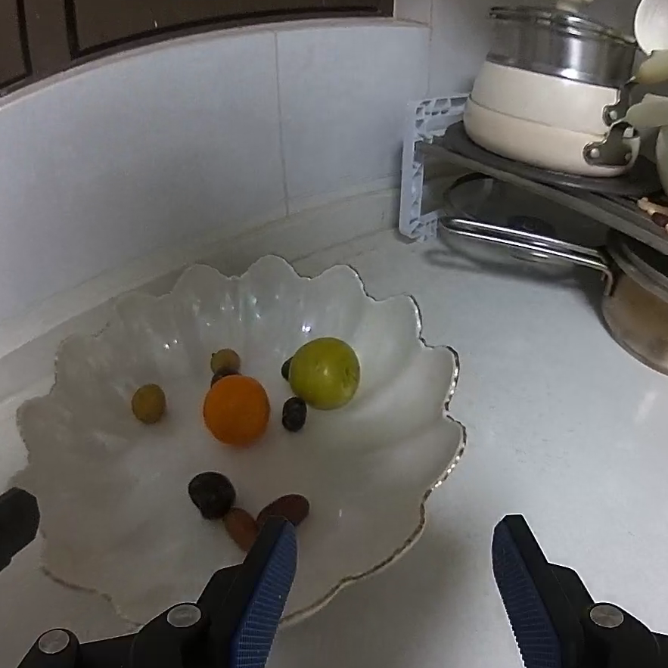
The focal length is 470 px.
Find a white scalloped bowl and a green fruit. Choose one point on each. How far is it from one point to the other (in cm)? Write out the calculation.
White scalloped bowl: at (124, 533), depth ≈ 24.4 cm
Green fruit: at (326, 373), depth ≈ 29.8 cm
Difference across the image ≈ 15.8 cm
Depth difference = 29.8 - 24.4 = 5.4 cm
Straight-line distance = √(difference across the image² + depth difference²) = √(15.8² + 5.4²) = 16.7 cm
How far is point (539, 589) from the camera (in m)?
0.083
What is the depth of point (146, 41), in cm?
28.5
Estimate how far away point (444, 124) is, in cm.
41.8
